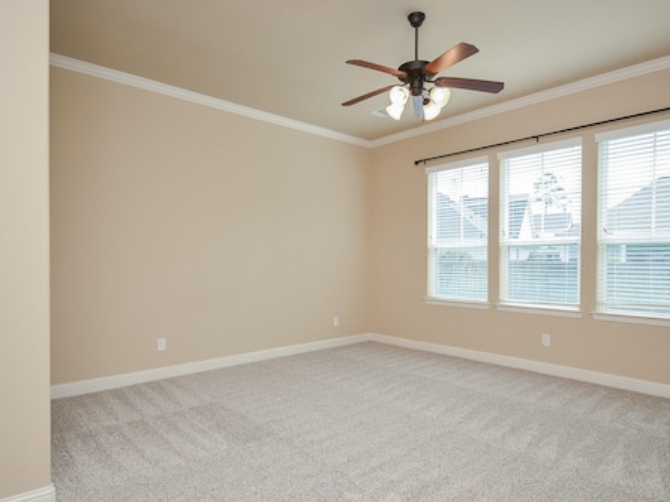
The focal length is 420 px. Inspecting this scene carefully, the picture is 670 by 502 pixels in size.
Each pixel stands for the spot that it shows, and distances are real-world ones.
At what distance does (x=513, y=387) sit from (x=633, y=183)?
7.27 ft

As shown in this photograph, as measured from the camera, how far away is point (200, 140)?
4718mm

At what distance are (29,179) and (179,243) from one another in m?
2.49

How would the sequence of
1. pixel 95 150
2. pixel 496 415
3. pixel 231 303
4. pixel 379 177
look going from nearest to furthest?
pixel 496 415 → pixel 95 150 → pixel 231 303 → pixel 379 177

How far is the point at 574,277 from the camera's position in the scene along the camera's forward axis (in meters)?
4.29

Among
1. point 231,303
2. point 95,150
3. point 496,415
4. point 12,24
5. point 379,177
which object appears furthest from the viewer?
point 379,177

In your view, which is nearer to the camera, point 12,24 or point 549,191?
point 12,24

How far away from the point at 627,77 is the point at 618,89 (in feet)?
0.38

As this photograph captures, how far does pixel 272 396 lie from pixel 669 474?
2.89m

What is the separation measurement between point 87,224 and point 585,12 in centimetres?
440

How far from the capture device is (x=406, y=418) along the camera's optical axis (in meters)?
3.21

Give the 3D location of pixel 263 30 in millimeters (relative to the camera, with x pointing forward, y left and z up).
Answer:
(3364, 546, 1676)

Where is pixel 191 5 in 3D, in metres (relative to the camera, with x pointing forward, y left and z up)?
(3.06, 0.99, 1.68)

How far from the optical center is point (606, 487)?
7.17 ft

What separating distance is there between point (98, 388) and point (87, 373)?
0.17 m

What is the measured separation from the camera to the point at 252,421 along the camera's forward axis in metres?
3.19

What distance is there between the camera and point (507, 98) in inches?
185

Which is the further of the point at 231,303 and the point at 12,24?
the point at 231,303

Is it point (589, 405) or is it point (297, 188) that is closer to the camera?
point (589, 405)

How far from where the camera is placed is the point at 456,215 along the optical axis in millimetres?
5378

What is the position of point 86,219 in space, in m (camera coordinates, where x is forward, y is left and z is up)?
(3.98, 2.27, 0.28)

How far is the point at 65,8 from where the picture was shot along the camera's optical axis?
3.13m

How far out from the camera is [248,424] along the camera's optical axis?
10.3 ft
